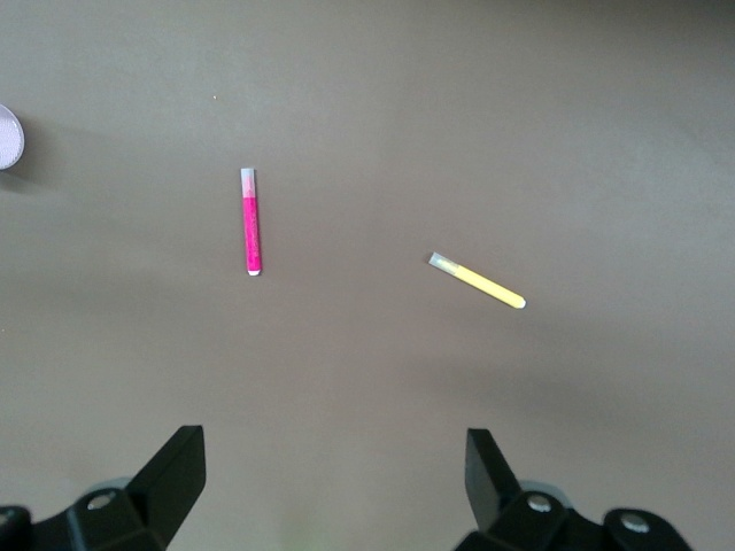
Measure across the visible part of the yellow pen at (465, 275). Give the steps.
Real size ≈ 13.7 cm
Endpoints: (429, 257), (525, 306)
Apparent size = sqrt((525 - 429)^2 + (306 - 257)^2) = 108 px
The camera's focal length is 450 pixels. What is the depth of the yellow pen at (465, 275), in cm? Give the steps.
Depth = focal length * real size / apparent size = 450 * 13.7 / 108 = 57.1 cm
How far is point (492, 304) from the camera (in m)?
0.567
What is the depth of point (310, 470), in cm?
62.6
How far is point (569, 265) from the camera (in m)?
0.553
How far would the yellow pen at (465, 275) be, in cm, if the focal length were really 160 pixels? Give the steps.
Depth = focal length * real size / apparent size = 160 * 13.7 / 108 = 20.3 cm
